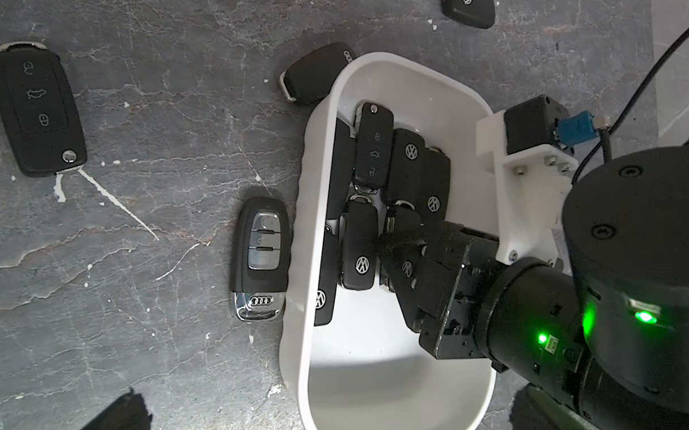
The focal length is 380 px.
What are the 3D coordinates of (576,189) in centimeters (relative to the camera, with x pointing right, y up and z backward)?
(8.0, 0.8, -13.5)

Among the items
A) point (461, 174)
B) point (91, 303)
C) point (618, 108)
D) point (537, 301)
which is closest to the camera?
point (537, 301)

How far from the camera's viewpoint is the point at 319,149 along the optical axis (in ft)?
0.766

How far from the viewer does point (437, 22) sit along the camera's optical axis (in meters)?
0.372

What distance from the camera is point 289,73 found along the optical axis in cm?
27.1

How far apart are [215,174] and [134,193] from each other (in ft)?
0.168

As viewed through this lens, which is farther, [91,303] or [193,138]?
[193,138]

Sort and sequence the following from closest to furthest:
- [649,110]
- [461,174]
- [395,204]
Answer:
[395,204] → [461,174] → [649,110]

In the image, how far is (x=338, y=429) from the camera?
0.833 feet

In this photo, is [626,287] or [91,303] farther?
[91,303]

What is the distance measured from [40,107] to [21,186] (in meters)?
0.043

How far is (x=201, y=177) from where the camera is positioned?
0.252 meters

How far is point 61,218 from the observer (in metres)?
0.211

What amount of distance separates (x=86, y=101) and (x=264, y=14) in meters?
0.136

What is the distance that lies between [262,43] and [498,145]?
0.180m

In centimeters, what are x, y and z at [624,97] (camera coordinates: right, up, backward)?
(40.0, 16.0, -55.6)

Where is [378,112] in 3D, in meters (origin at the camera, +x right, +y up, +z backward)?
(0.027, 0.078, -0.305)

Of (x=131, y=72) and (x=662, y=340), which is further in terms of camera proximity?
(x=131, y=72)

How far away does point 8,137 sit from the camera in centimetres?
18.9

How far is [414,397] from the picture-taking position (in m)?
0.310

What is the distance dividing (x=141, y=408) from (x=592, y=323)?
0.144m

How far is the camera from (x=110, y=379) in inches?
8.68

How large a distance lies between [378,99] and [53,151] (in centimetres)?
22.0
